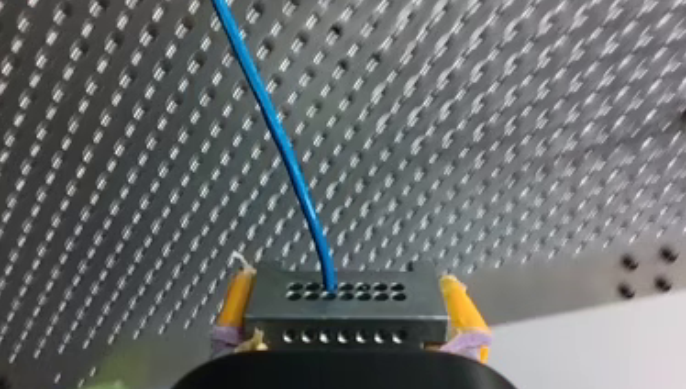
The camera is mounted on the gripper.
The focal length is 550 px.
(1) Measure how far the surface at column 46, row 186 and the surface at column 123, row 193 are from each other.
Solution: roughly 0.045 meters
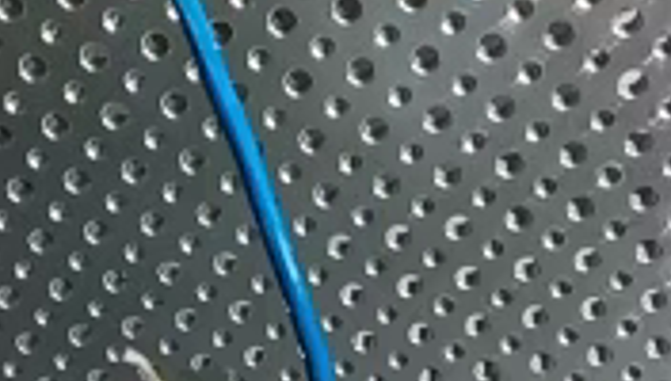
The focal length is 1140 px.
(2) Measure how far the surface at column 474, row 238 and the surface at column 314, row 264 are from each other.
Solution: roughly 0.055 meters
